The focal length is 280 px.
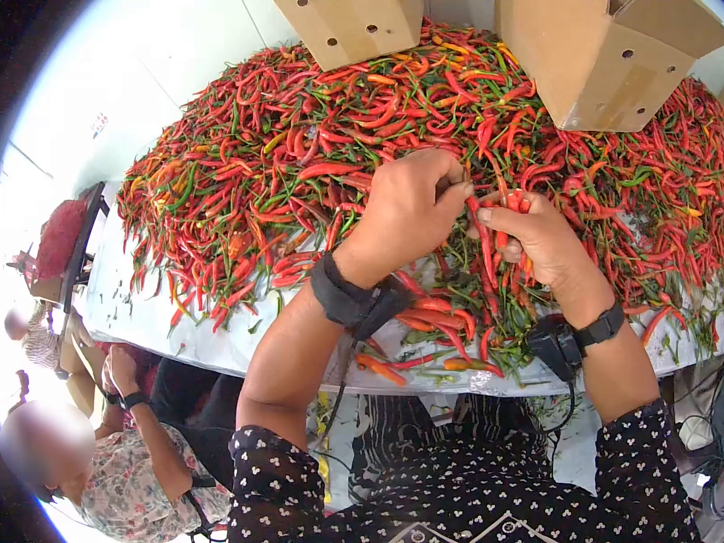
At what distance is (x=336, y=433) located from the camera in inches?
37.02

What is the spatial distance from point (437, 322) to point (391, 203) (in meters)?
0.135

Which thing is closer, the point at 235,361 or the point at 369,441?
the point at 235,361

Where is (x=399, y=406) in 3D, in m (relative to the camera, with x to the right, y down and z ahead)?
(0.064, 0.254, 0.479)

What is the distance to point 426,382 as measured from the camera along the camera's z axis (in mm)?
270

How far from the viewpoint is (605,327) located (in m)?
0.179

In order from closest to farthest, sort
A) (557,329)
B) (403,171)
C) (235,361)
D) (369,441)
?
(403,171)
(557,329)
(235,361)
(369,441)

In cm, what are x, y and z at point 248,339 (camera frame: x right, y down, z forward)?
(-15.6, 8.7, 34.6)

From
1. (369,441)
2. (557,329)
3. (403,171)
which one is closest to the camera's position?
(403,171)

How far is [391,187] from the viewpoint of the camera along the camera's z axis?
203 millimetres

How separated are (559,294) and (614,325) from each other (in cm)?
6.7

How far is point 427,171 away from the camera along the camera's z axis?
0.194 metres

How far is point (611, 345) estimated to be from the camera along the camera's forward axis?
17.4cm

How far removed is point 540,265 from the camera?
211 mm

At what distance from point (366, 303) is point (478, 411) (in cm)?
34.4

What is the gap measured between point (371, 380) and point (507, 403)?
11.71 inches

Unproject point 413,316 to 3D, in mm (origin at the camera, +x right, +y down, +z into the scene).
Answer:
(53, 47, 285)

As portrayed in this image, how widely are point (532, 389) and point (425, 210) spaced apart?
225 millimetres

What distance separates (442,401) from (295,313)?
2.789 feet

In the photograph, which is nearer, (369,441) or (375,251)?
(375,251)

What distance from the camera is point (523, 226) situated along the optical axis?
19.9 centimetres

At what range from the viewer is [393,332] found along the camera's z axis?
29.9 cm
